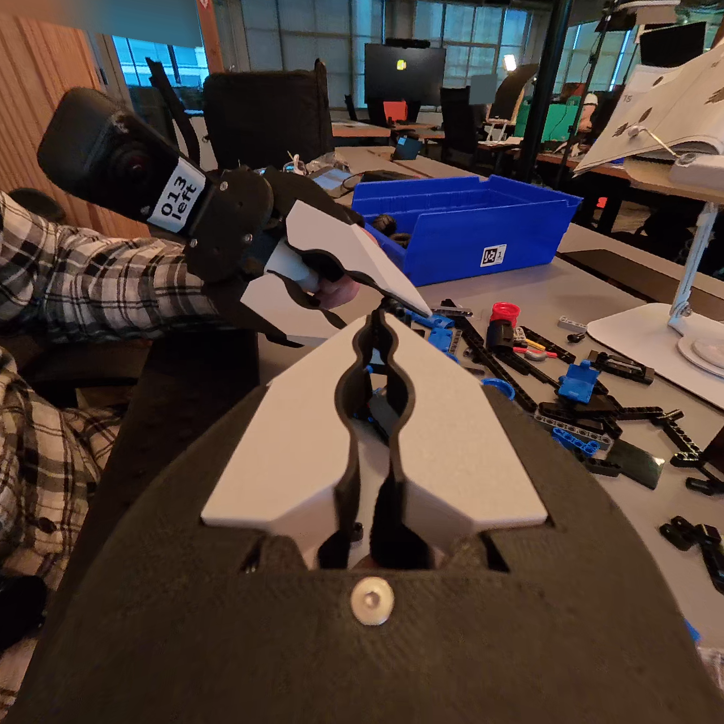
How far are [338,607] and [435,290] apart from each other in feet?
1.57

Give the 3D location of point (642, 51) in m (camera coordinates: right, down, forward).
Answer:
(1.277, -1.414, 1.543)

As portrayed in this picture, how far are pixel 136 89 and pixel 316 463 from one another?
6802 millimetres

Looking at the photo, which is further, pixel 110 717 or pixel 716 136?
pixel 716 136

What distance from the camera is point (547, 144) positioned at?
2.31 m

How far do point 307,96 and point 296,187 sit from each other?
3.397 ft

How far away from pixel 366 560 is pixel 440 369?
0.517 feet

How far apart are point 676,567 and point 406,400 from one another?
0.742 feet

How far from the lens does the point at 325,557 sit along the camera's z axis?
21.0cm

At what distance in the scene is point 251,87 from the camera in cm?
100.1

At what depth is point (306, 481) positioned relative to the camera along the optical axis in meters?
0.07

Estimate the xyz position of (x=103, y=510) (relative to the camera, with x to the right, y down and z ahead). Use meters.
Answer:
(-0.148, 0.085, 0.217)

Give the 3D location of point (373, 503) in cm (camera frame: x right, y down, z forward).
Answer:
(0.8, 9.2, 24.0)

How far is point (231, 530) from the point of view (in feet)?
0.21

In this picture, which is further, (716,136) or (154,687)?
(716,136)

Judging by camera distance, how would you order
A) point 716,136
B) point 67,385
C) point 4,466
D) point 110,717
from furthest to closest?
point 67,385 > point 716,136 > point 4,466 > point 110,717

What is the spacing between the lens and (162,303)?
0.33 meters

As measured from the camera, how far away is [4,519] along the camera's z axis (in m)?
0.19

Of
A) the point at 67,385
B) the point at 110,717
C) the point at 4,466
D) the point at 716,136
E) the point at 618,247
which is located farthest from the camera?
the point at 618,247

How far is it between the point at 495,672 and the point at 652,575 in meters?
0.03

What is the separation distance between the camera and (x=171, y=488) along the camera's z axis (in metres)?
0.07

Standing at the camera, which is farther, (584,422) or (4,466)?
(584,422)

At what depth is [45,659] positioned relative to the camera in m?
0.16
